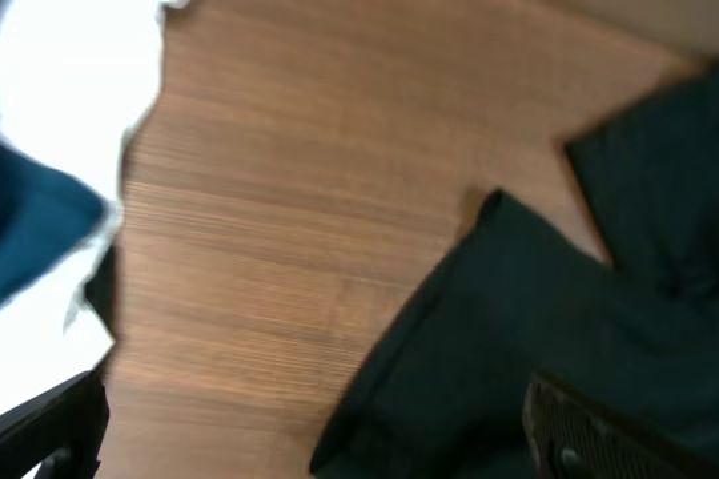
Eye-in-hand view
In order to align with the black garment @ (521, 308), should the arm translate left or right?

Should be right.

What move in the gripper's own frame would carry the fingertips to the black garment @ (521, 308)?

The gripper should go 16.8cm right, 13.6cm down and 22.7cm forward.

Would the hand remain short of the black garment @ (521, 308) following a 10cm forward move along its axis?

yes

